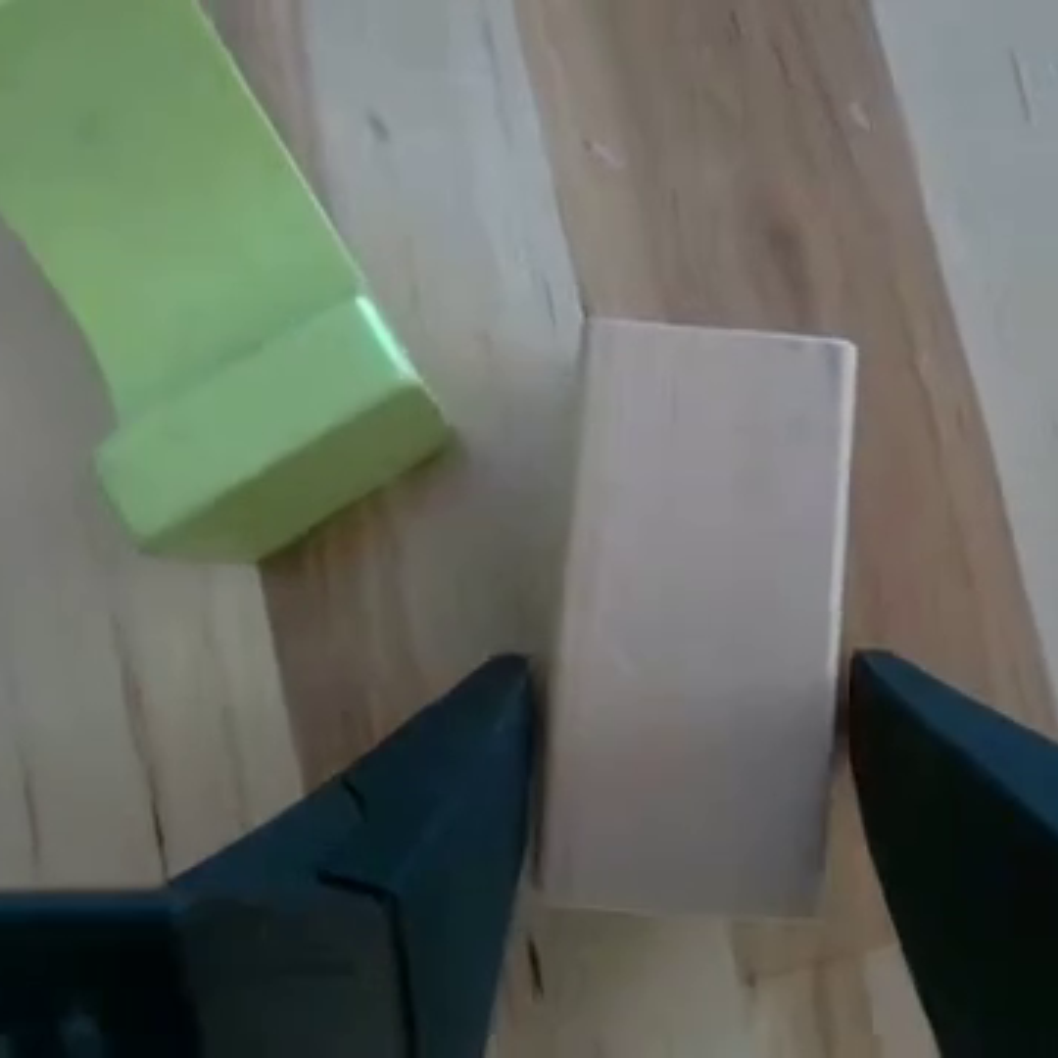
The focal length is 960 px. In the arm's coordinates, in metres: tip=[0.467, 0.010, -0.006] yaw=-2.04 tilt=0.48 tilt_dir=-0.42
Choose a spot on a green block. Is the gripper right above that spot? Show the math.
Green block: at (77, 98)
Spot straight below the gripper: (699, 695)
Error right in the picture ≈ -0.062 m
Error up in the picture ≈ 0.057 m
Picture right, in the arm's axes = (cos(yaw), sin(yaw)) = (cos(-2.04), sin(-2.04)) = (-0.452, -0.892)
Picture up, in the arm's axes = (-sin(yaw), cos(yaw)) = (0.892, -0.452)
Move = error right × picture right + error up × picture up = -0.062 × (-0.452, -0.892) + 0.057 × (0.892, -0.452) = (0.079, 0.030) m
Goal = tip + move = (0.467, 0.010) + (0.079, 0.030) = (0.546, 0.040) m
Length of the move = √(0.079² + 0.030²) = 0.085 m
Lined up (within 0.02 m)? 0.085 ≥ 0.02, so no
